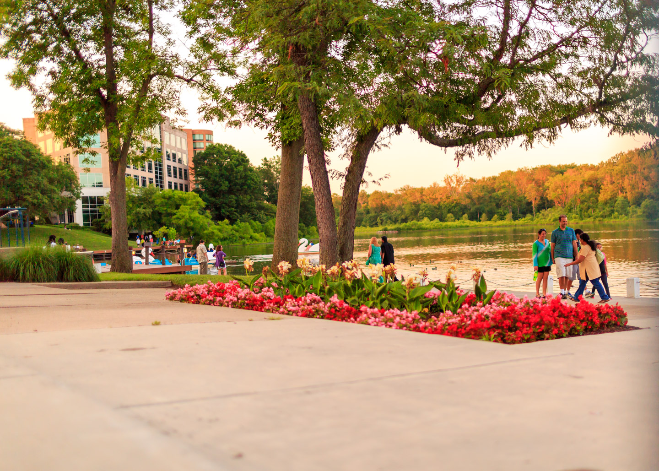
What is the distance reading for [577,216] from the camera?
53.8 feet

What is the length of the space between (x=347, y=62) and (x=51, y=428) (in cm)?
1272

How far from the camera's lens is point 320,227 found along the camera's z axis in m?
12.0

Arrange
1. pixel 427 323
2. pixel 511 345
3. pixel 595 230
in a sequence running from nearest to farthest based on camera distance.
pixel 511 345 → pixel 427 323 → pixel 595 230

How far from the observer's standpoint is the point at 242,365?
4082mm

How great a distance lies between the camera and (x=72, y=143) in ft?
66.9

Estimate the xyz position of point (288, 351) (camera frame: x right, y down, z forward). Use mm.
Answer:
(-360, 1022, 4605)

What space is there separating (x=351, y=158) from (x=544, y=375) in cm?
1072

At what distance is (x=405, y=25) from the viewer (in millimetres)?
11664

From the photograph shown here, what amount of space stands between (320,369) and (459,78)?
10.9 meters

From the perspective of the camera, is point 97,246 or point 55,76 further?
point 97,246

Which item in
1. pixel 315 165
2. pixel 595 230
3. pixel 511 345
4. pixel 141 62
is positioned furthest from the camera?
pixel 595 230

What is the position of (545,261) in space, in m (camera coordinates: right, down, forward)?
(4.73, 0.56, 11.47)

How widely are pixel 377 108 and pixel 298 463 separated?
10309mm

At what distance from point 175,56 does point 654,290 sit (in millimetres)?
18033

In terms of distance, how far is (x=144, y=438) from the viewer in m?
2.64

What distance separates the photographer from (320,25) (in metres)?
11.6

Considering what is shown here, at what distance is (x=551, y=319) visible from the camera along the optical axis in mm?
5918

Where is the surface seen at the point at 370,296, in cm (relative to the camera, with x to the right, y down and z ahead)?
(60, 88, 759)

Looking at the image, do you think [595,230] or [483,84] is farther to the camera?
[595,230]

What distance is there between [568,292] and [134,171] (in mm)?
71494

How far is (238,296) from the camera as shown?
9039 mm

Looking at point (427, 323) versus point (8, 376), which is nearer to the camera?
point (8, 376)
